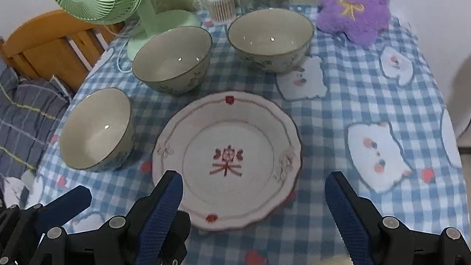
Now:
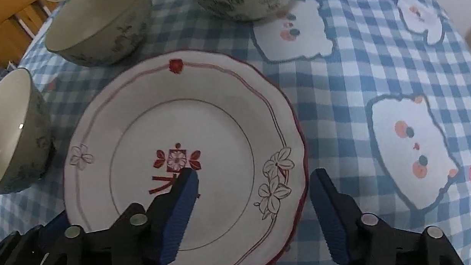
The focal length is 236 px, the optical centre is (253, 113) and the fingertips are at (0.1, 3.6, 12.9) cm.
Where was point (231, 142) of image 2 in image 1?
[261, 145]
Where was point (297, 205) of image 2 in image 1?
[295, 175]
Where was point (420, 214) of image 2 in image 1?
[378, 195]
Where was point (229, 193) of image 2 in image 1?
[259, 172]
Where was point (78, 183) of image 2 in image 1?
[163, 165]
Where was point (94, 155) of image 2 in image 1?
[173, 150]
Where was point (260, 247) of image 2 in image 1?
[274, 197]
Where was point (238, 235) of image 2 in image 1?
[263, 193]
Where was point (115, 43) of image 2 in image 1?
[190, 81]
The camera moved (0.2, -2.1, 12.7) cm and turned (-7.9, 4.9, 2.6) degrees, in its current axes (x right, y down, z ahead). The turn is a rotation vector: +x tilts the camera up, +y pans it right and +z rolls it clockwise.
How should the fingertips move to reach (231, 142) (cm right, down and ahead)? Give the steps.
In image 1: (261, 145)
Lens distortion: small
Without the rotation = (261, 145) rotated by (7.9, -4.9, -2.6) degrees = (241, 112)
Shift in y = 112 - 142 = -30 px
Pixels from centre = 112 - 113 = -1 px
Depth = (focal length * move down - pixels from centre * move ahead) / shift = (236 * (-2.1) - (-1) * 12.7) / (-30) = (-495.6 - (-12.7)) / (-30) = -482.9 / (-30) = 16.1 cm
Right of the camera = (x - centre x) * depth / focal length = (231 - 253) * 16.1 / 236 = -1.5 cm
Down from the camera = (y - centre y) * depth / focal length = (142 - 113) * 16.1 / 236 = 2.0 cm
Offset = (right, down, depth) - fingertips = (-1.5, 2.0, 16.1) - (0.1, 3.6, 12.9) = (-1.6, -1.6, 3.2) cm
Would the fingertips close on that exact spot? no
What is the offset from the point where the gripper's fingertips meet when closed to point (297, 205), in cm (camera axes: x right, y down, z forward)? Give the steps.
In image 1: (295, 175)
Lens distortion: small
Without the rotation = (295, 175) rotated by (7.9, -4.9, -2.6) degrees = (276, 139)
Shift in y = 139 - 205 = -66 px
Pixels from centre = 139 - 113 = 26 px
Depth = (focal length * move down - pixels from centre * move ahead) / shift = (236 * (-2.1) - 26 * 12.7) / (-66) = (-495.6 - 330.2) / (-66) = -825.8 / (-66) = 12.5 cm
Right of the camera: about 2.5 cm
Down from the camera: about 5.2 cm
Offset = (right, down, depth) - fingertips = (2.5, 5.2, 12.5) - (0.1, 3.6, 12.9) = (2.4, 1.6, -0.4) cm
Would the fingertips close on that exact spot? maybe
